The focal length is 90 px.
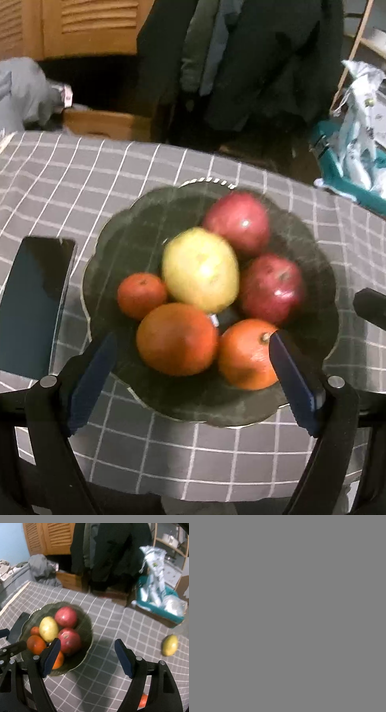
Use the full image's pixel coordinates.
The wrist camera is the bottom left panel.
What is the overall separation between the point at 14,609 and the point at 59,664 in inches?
15.03

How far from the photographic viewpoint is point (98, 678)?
0.615ft

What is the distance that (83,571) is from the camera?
0.55 meters

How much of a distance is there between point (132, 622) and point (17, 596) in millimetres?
591

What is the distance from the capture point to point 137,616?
11.76 inches

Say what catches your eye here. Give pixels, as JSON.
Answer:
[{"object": "lemon", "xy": [169, 645]}, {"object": "small orange fruit", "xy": [143, 700]}]

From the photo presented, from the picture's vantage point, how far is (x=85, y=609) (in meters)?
0.33

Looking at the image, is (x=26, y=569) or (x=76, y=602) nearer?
(x=76, y=602)

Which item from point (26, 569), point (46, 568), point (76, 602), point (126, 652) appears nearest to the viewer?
point (126, 652)

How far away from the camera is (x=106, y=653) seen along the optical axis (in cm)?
22.6

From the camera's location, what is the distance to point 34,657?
6.5 cm

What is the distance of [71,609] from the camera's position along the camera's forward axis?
0.823 ft

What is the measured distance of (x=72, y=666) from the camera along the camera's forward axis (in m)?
0.18

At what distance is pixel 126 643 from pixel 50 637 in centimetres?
21.9

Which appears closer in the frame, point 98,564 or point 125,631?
point 125,631

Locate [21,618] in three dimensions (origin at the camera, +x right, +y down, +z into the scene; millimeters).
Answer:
(-317, 6, 296)

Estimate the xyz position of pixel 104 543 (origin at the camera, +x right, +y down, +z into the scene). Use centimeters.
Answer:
(5.5, -35.6, 32.1)

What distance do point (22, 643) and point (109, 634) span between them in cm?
22.4
